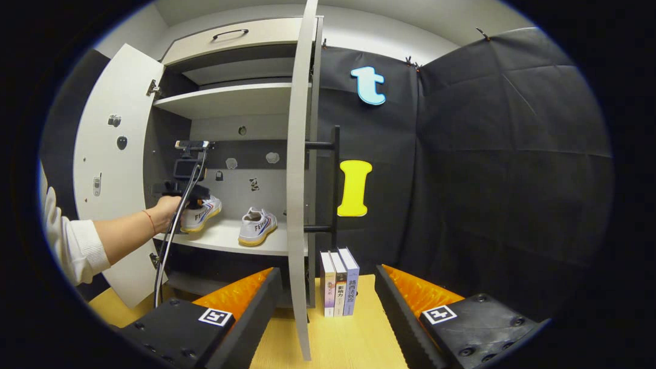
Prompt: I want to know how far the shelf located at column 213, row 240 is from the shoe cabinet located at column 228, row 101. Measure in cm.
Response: 46.0 cm

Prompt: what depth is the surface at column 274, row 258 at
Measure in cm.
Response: 70.0 cm

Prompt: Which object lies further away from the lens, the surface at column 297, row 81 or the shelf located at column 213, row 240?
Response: The shelf located at column 213, row 240

